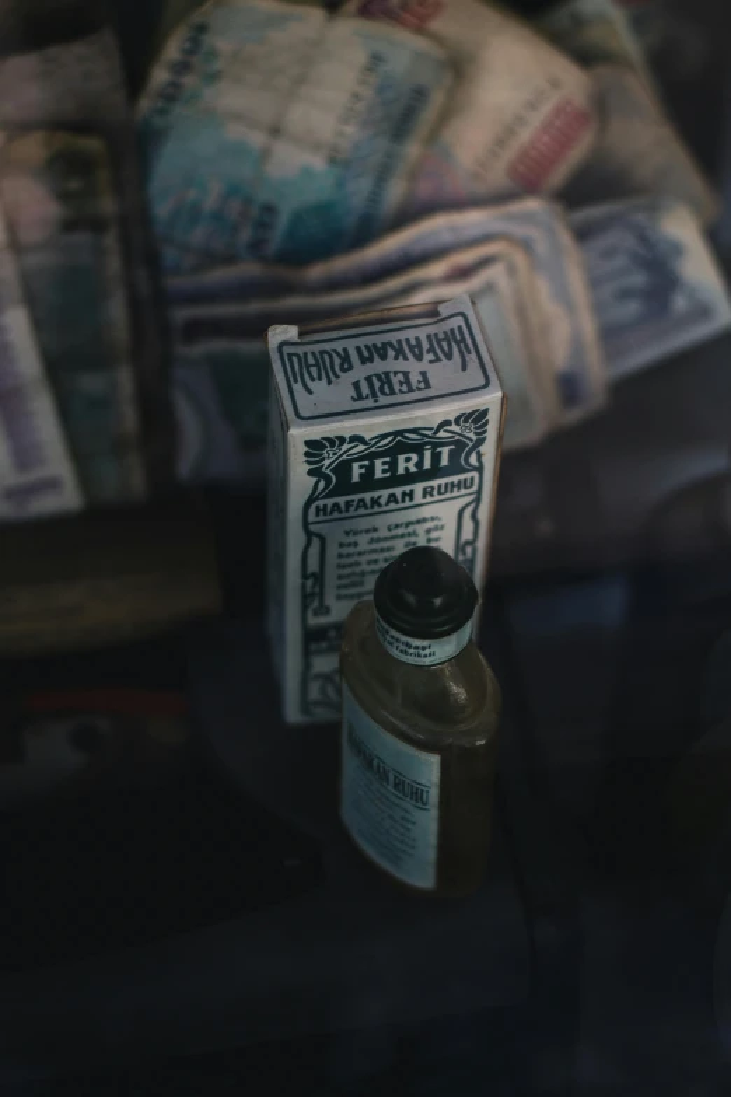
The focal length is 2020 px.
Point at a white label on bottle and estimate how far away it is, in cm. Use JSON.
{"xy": [390, 797], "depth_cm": 49.2}
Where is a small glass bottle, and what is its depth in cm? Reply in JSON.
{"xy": [419, 726], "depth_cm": 47.3}
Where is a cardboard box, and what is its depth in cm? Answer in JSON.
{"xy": [370, 474], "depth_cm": 47.6}
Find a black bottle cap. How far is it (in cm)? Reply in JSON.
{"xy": [425, 594], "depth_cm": 45.0}
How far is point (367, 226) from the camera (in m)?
0.57
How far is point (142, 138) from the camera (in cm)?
55.5
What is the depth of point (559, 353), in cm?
60.3
